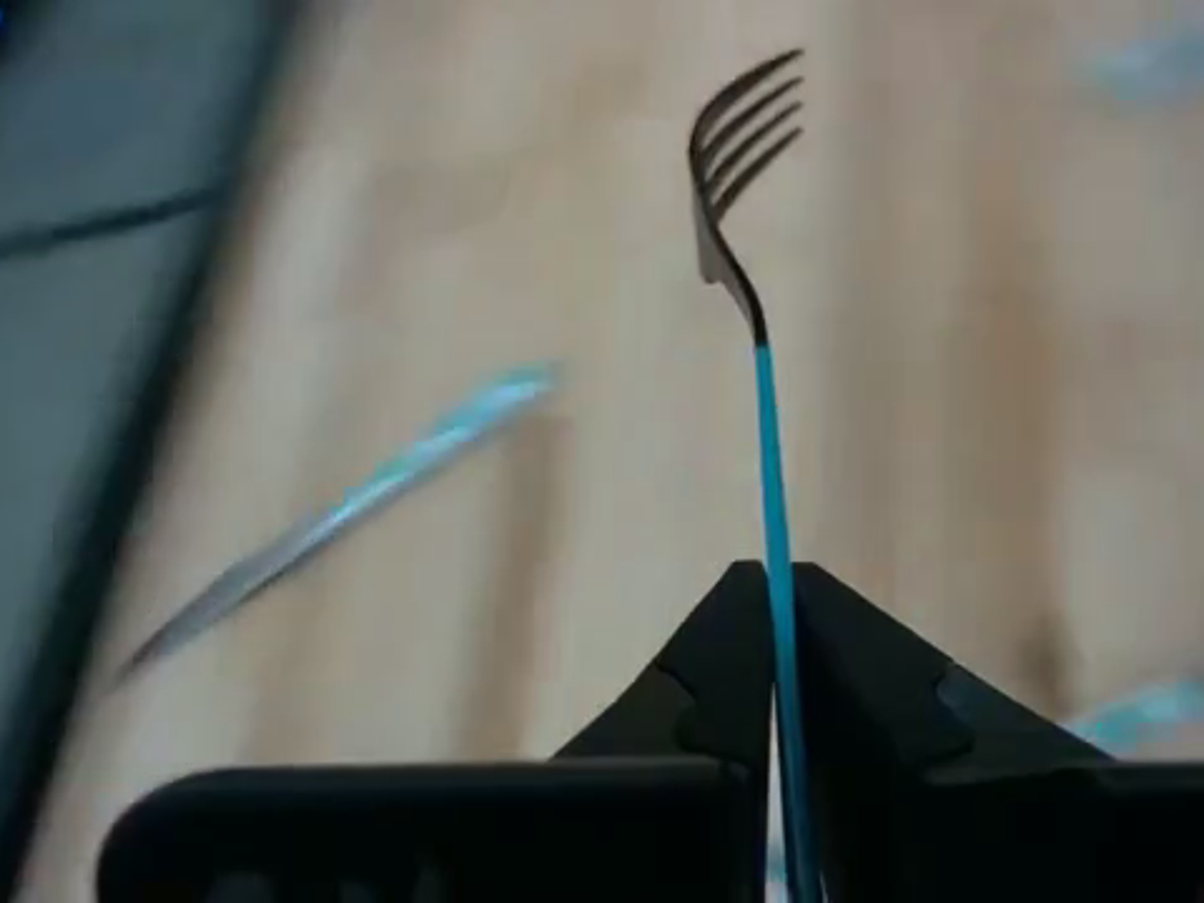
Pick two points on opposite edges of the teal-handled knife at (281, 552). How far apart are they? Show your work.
Real size ~ 23.4 cm
Edges: (126, 660), (553, 364)
Apparent size = sqrt((553 - 126)**2 + (660 - 364)**2) = 520 px
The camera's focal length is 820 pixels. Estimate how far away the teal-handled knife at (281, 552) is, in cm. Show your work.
Distance from the camera = focal length * real size / apparent size = 820 * 23.4 / 520 = 36.9 cm
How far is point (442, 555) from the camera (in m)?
0.322
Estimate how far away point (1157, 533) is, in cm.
23.9
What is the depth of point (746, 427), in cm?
29.7
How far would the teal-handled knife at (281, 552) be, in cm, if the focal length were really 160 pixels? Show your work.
Distance from the camera = focal length * real size / apparent size = 160 * 23.4 / 520 = 7.2 cm
